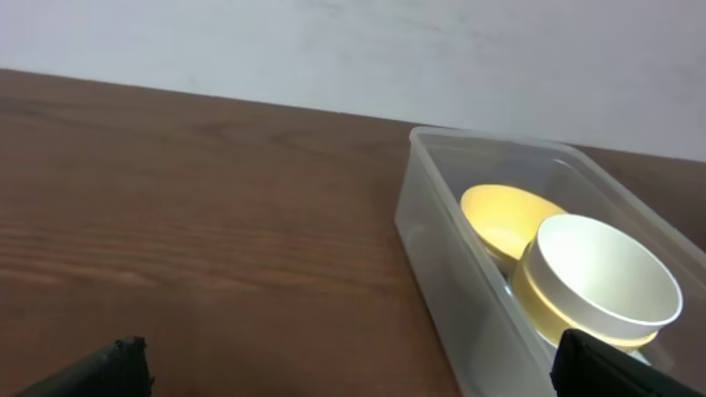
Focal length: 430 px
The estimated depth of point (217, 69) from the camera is 21.8 inches.
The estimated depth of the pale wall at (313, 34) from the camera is 21.5 inches.
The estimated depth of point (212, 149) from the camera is 18.3 inches.
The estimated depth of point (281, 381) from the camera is 10.3 inches.
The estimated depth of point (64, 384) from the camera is 2.7 inches.
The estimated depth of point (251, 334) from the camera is 11.2 inches.
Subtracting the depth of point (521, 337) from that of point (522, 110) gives 18.0 inches.
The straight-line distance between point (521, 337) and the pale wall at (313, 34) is 18.1 inches.
